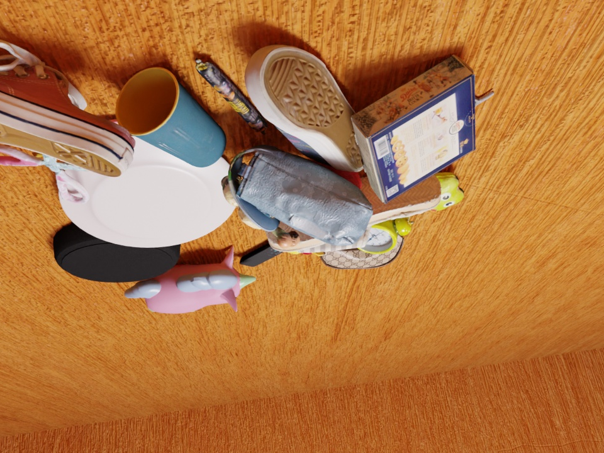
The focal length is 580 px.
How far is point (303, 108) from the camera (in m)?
0.64
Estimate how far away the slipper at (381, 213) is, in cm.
87.6
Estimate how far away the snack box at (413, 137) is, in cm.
70.6
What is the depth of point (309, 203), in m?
0.68
